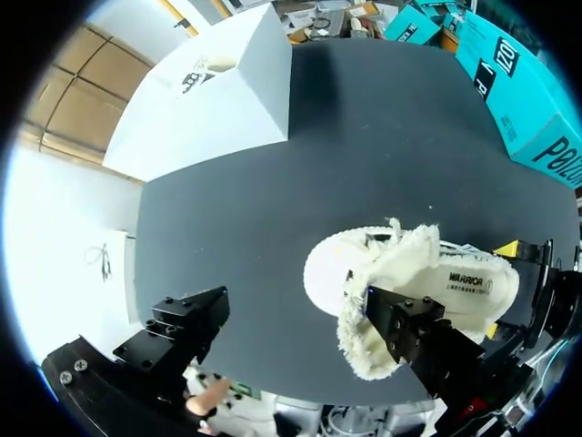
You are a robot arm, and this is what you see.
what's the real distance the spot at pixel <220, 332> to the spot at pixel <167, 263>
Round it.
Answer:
Around 0.17 m, point to point.
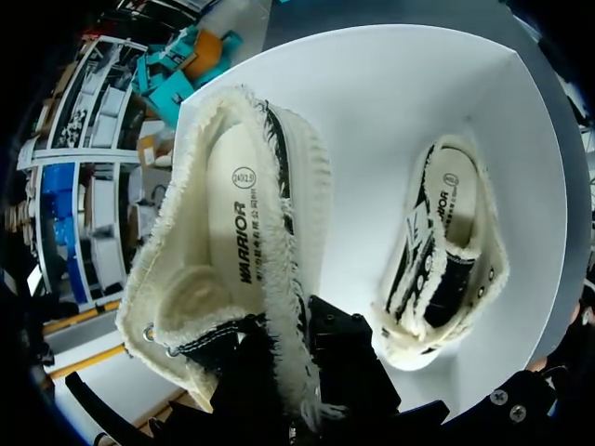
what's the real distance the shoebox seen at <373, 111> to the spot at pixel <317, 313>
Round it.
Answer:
Around 0.22 m, point to point.
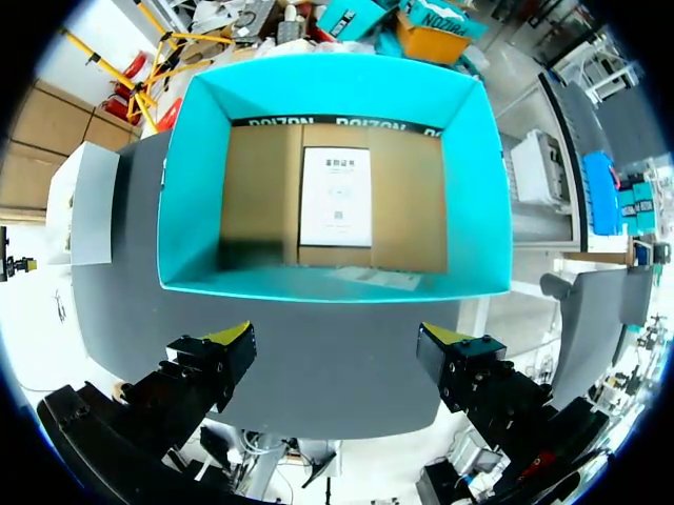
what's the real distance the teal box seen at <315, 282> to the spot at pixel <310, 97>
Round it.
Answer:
Around 0.27 m, point to point.
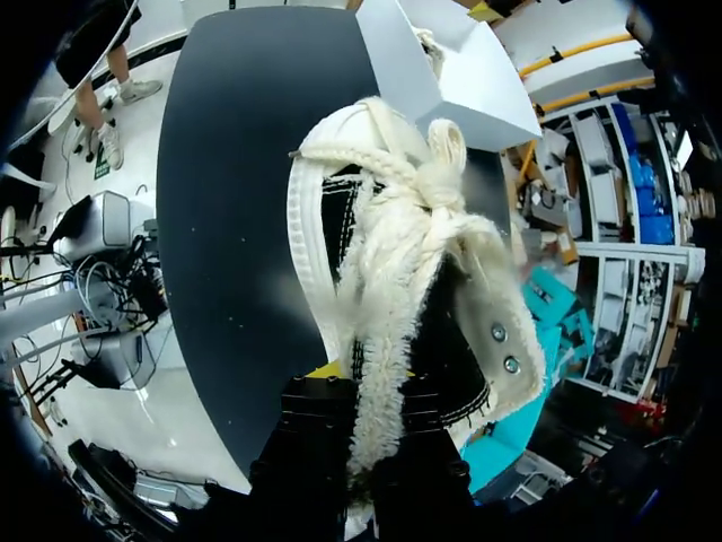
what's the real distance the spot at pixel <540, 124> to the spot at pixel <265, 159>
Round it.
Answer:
Around 2.57 m, point to point.
